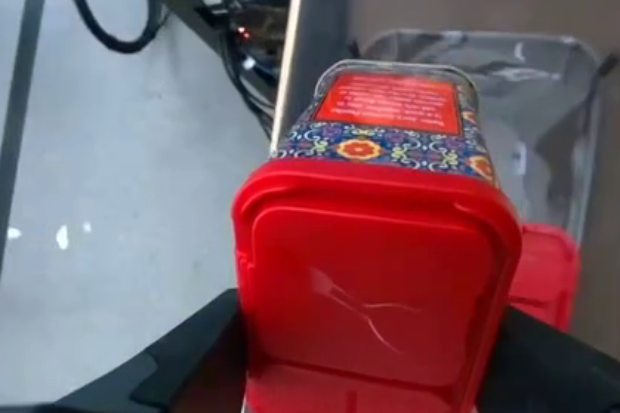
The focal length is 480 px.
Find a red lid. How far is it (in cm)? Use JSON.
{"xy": [379, 244], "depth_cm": 7.5}
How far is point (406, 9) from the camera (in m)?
0.259
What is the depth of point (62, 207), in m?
1.312
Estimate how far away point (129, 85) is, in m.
1.284
